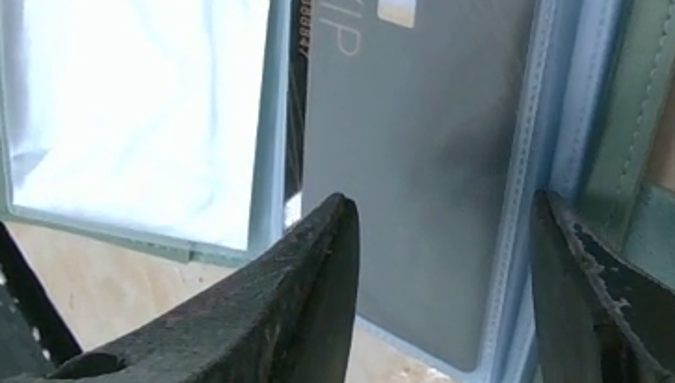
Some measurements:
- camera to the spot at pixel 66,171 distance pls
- 0.202 m
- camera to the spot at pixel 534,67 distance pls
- 0.133 m
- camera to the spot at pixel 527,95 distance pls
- 0.137 m
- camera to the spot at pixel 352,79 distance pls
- 0.161 m
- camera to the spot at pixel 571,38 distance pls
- 0.129 m
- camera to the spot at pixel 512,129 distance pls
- 0.141 m
